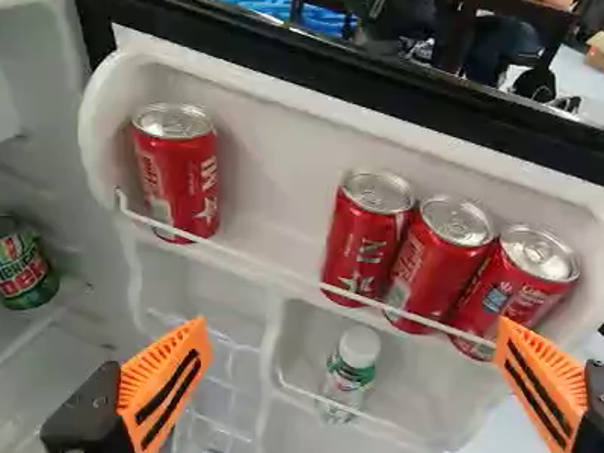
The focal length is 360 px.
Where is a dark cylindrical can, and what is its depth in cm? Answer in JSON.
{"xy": [375, 200], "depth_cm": 25.0}
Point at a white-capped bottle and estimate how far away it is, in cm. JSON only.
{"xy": [351, 363], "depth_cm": 35.7}
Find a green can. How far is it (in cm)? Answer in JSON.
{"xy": [18, 272], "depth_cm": 42.3}
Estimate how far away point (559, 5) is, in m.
2.169
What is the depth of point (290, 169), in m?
0.300
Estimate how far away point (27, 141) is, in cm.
36.1
